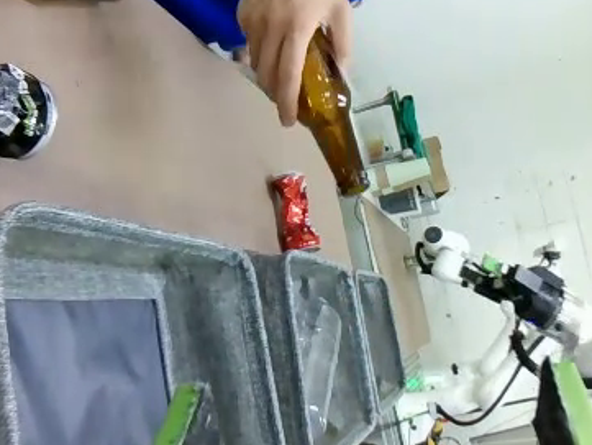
Input: I need the actual distance from pixel (228,107) to pixel (387,350), not the on-screen one.
Output: About 56.5 centimeters.
Input: I'm wondering how far pixel (266,247) is from pixel (230,66).
Output: About 27.2 centimeters.
Input: Find how much deeper pixel (535,110) is than pixel (387,350) in this image.
Output: About 246.8 centimeters.
Input: Looking at this photo, what's the depth of pixel (228,107)?
Output: About 80.2 centimeters.
